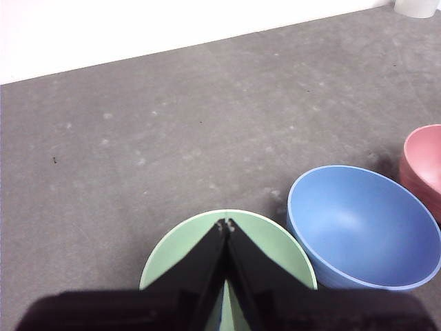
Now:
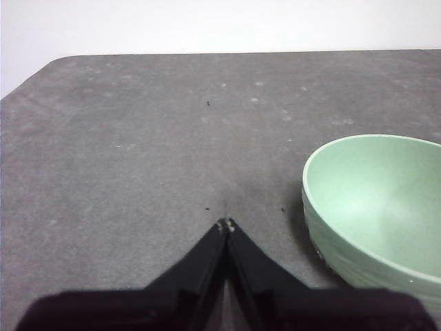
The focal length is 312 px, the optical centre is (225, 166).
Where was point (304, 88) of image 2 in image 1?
[154, 113]
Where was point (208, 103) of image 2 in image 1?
[54, 160]
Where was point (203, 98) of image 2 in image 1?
[48, 154]
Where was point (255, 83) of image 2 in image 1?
[104, 115]
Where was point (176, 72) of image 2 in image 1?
[9, 117]
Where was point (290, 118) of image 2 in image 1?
[143, 160]
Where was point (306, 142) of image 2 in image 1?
[160, 191]
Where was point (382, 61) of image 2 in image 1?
[225, 57]
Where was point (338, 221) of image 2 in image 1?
hidden
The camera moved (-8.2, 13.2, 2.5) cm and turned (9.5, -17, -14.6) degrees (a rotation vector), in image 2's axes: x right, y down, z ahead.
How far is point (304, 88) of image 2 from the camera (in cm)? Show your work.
Match in image 1: (154, 113)
Lens distortion: small
With the camera's turn undone = (154, 113) rotated by (-9.5, 17, 14.6) degrees = (256, 162)
Disparity in y = 162 - 88 = 74 px
Pixels from centre = 162 - 166 = -4 px
Depth = (focal length * move down - pixels from centre * move ahead) / disparity = (312 * 13.2 - (-4) * 2.5) / 74 = (4118.4 - (-10)) / 74 = 4128.4 / 74 = 55.8 cm
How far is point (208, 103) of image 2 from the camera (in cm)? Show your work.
Match in image 1: (54, 160)
Lens distortion: small
With the camera's turn undone = (54, 160) rotated by (-9.5, 17, 14.6) degrees = (159, 182)
Disparity in y = 182 - 103 = 79 px
Pixels from centre = 182 - 166 = 16 px
Depth = (focal length * move down - pixels from centre * move ahead) / disparity = (312 * 13.2 - 16 * 2.5) / 79 = (4118.4 - 40) / 79 = 4078.4 / 79 = 51.6 cm
